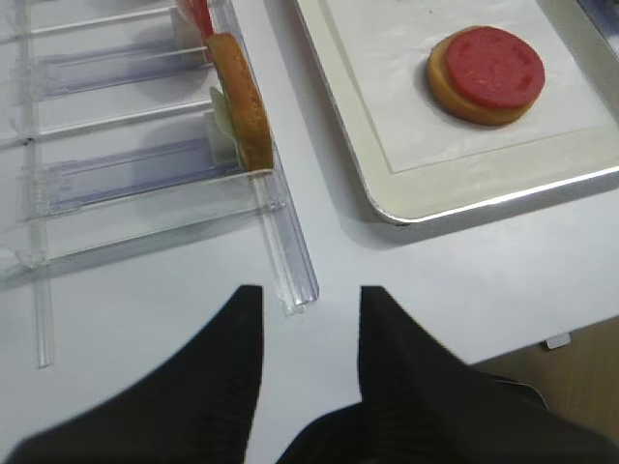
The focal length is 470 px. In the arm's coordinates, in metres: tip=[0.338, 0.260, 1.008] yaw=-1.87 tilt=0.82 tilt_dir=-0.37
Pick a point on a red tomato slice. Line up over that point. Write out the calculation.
Red tomato slice: at (495, 70)
Spot straight below the gripper: (288, 388)
Error right in the picture: about 0.167 m
Error up in the picture: about 0.242 m
Picture right, in the arm's axes = (cos(yaw), sin(yaw)) = (cos(-1.87), sin(-1.87)) = (-0.295, -0.956)
Picture up, in the arm's axes = (-sin(yaw), cos(yaw)) = (0.956, -0.295)
Move = error right * picture right + error up * picture up = 0.167 * (-0.295, -0.956) + 0.242 * (0.956, -0.295) = (0.182, -0.231) m
New position = tip + move = (0.338, 0.260) + (0.182, -0.231) = (0.520, 0.029) m
Distance to move = sqrt(0.182^2 + (-0.231)^2) = 0.294 m
Lined up to begin with (within 0.02 m)? 0.294 >= 0.02, so no
